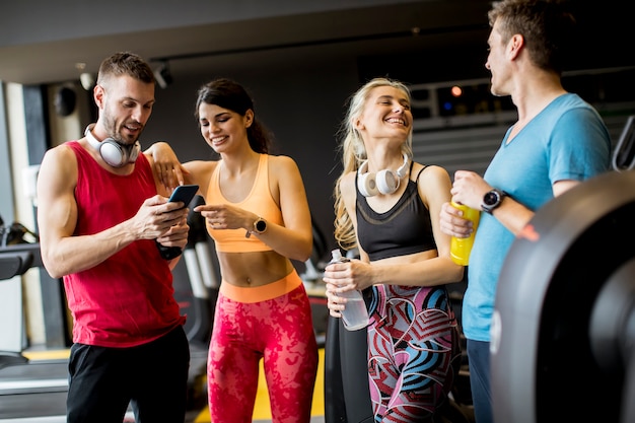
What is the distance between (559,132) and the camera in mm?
1330

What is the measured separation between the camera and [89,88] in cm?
640

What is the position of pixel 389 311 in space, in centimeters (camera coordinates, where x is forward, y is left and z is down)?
(189, -21, 29)

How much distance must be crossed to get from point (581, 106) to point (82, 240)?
128 cm

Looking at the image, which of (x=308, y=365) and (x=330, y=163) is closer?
(x=308, y=365)

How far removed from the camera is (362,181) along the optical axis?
1977mm

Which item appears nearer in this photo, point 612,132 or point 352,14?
point 352,14

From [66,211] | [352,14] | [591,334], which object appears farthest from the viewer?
[352,14]

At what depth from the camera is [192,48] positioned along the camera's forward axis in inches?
219

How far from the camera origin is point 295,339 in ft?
7.10

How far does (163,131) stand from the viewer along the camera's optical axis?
23.1 feet

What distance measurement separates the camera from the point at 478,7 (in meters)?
4.93

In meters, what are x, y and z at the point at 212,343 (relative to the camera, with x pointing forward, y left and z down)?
(2.23, 0.36, 0.46)

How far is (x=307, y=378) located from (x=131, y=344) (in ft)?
2.00

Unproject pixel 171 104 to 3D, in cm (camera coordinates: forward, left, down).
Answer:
(702, 159, -116)

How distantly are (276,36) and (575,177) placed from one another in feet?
14.2

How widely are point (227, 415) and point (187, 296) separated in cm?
478

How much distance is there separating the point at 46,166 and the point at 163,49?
390 cm

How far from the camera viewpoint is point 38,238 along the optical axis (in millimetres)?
5258

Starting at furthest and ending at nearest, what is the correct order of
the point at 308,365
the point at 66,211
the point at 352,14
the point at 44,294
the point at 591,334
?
the point at 44,294
the point at 352,14
the point at 308,365
the point at 66,211
the point at 591,334

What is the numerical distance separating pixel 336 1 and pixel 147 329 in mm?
3279

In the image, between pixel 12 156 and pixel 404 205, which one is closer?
pixel 404 205

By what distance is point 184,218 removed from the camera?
184 centimetres
